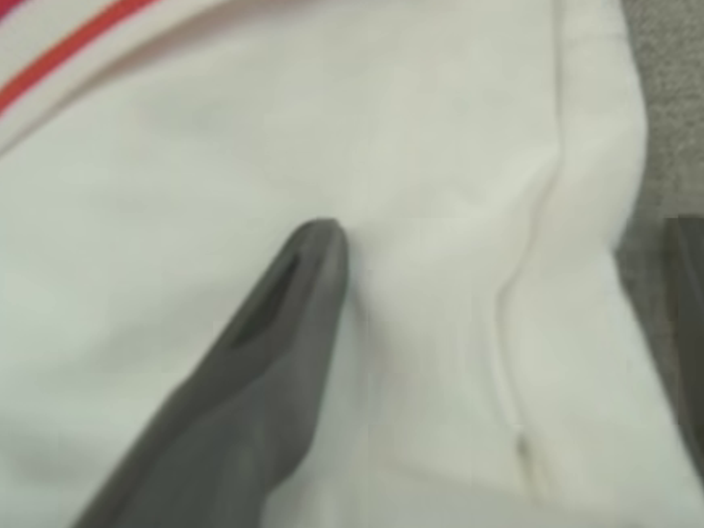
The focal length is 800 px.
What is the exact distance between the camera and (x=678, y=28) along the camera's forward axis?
0.10m

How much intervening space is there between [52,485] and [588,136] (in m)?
0.08

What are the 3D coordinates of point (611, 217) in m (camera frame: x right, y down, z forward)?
(0.032, -0.005, 0.094)

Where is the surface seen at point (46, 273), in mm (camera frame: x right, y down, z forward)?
(-43, 1, 120)

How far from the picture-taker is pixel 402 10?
0.11 meters

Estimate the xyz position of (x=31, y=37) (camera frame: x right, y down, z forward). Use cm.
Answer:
(-5.0, -3.6, 13.1)

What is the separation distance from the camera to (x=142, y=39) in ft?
0.40

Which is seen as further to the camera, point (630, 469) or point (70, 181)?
point (70, 181)

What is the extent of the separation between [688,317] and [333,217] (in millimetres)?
48

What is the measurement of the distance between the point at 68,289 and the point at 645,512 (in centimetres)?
8.1

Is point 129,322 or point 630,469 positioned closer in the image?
point 630,469

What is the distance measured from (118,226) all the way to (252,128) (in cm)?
2.3

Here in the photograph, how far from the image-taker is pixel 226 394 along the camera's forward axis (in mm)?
83

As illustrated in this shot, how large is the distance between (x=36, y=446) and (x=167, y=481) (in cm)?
4.5

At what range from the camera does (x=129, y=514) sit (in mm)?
73

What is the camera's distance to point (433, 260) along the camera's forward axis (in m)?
0.10

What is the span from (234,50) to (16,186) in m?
0.04

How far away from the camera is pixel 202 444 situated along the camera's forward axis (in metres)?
0.08

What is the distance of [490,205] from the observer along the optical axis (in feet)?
0.33

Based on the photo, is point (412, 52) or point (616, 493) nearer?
point (616, 493)

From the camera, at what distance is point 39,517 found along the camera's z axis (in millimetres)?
110
